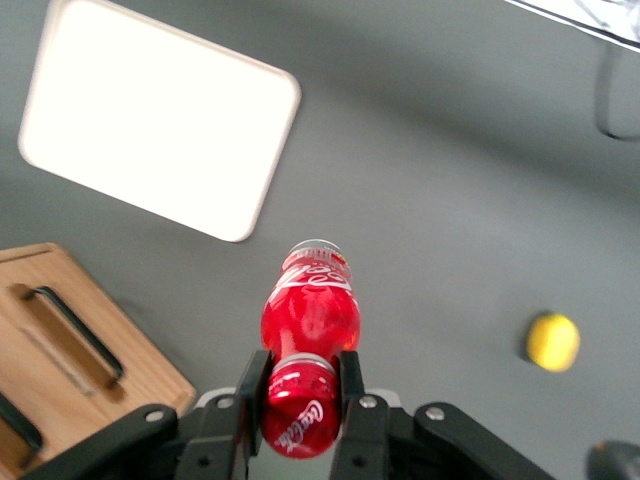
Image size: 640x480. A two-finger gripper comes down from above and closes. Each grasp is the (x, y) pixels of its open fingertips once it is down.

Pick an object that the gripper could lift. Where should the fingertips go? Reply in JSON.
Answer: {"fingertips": [[525, 322], [578, 330]]}

